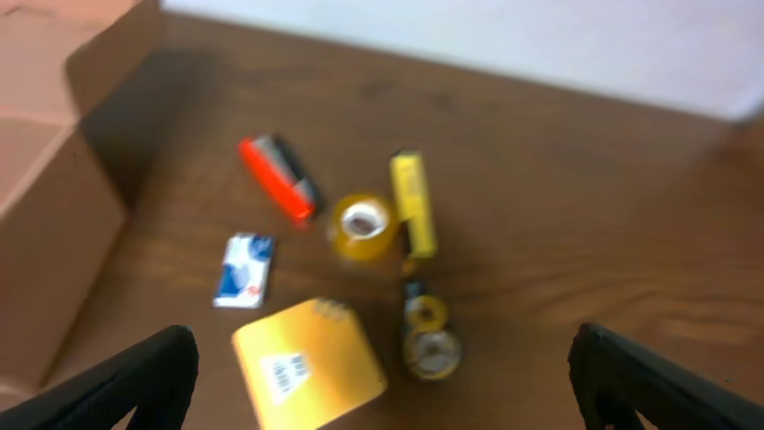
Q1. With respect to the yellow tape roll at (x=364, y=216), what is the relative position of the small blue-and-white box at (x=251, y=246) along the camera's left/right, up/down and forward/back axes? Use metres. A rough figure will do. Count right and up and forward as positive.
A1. -0.09, -0.02, -0.04

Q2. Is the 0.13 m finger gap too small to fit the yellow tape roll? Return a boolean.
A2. false

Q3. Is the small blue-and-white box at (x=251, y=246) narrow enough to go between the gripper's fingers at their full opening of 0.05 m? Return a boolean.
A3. true

